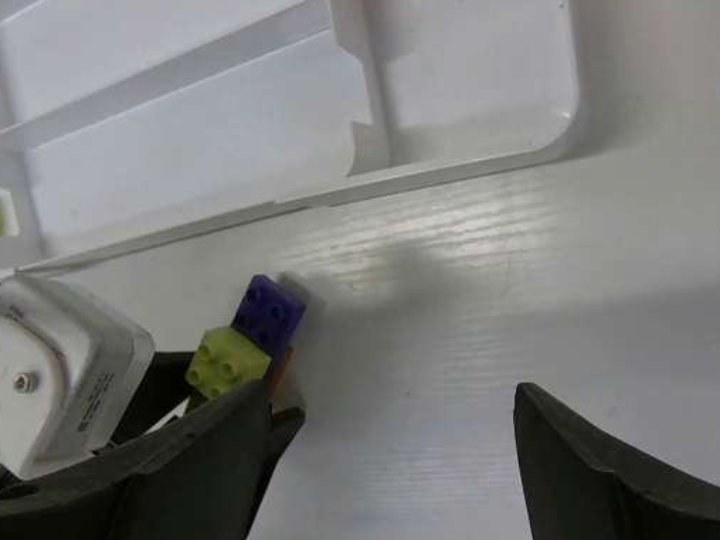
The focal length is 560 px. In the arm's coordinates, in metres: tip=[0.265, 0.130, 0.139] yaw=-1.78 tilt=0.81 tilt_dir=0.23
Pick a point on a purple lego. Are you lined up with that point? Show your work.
Purple lego: pixel (271, 312)
Where the gripper would land if lowered straight down: (509, 326)
Gap right in the image ≈ -0.118 m
Gap up in the image ≈ 0.004 m
Image right, in the arm's axes = (cos(yaw), sin(yaw)) = (cos(-1.78), sin(-1.78)) = (-0.208, -0.978)
Image up, in the arm's axes = (-sin(yaw), cos(yaw)) = (0.978, -0.208)
Move = gap right · image right + gap up · image up = -0.118 · (-0.208, -0.978) + 0.004 · (0.978, -0.208) = (0.028, 0.115) m
Goal = tip + move = (0.265, 0.130) + (0.028, 0.115) = (0.293, 0.245) m
Length of the move = √(0.028² + 0.115²) = 0.118 m
Lined up (within 0.02 m)? 0.118 ≥ 0.02, so no
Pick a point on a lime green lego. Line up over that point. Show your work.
Lime green lego: pixel (226, 362)
Where the gripper would land if lowered straight down: (509, 326)
Gap right in the image ≈ -0.132 m
Gap up in the image ≈ -0.020 m
Image right, in the arm's axes = (cos(yaw), sin(yaw)) = (cos(-1.78), sin(-1.78)) = (-0.208, -0.978)
Image up, in the arm's axes = (-sin(yaw), cos(yaw)) = (0.978, -0.208)
Move = gap right · image right + gap up · image up = -0.132 · (-0.208, -0.978) + (-0.020) · (0.978, -0.208) = (0.008, 0.133) m
Goal = tip + move = (0.265, 0.130) + (0.008, 0.133) = (0.273, 0.263) m
Length of the move = √(0.008² + 0.133²) = 0.133 m
Lined up already (within 0.02 m)? 0.133 ≥ 0.02, so no
